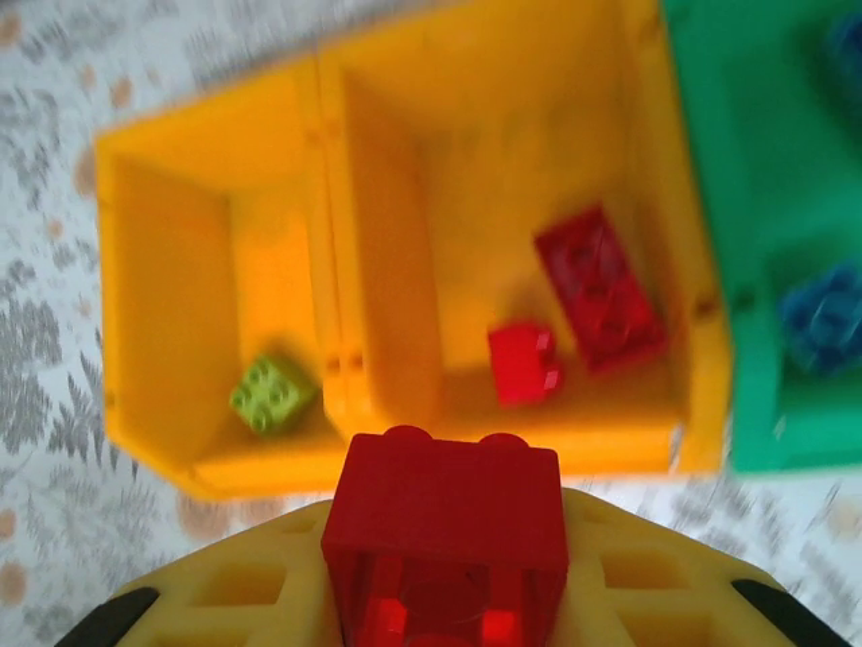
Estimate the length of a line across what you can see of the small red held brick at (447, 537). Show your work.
Actual span ≈ 3.1 cm
Opposite edges: (322, 537), (566, 537)
Span in pixels = 566 - 322 = 244 px
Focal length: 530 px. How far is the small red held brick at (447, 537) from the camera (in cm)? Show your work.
Distance = focal length * actual span / span in pixels = 530 * 3.1 / 244 = 6.7 cm
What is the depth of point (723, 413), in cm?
16.2
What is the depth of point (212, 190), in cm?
29.1
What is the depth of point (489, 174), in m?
0.25
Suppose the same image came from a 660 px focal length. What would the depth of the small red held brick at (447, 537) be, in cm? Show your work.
Distance = focal length * actual span / span in pixels = 660 * 3.1 / 244 = 8.4 cm
